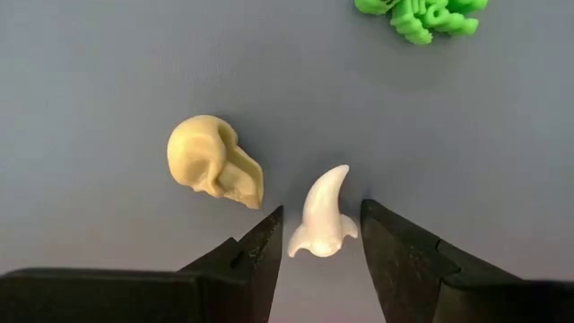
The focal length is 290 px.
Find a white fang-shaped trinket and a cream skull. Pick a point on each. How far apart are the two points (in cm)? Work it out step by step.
White fang-shaped trinket: at (324, 215), depth ≈ 9.6 cm
Cream skull: at (215, 161), depth ≈ 8.1 cm
Offset in the image plane ≈ 3.6 cm
Depth offset = 9.6 − 8.1 = 1.5 cm
Total distance = √(offset in the image plane² + depth offset²) = √(3.6² + 1.5²) = 3.9 cm
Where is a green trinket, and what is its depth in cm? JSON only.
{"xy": [421, 18], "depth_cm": 7.8}
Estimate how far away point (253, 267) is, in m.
0.061
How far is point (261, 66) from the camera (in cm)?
9.0
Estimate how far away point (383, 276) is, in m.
0.085
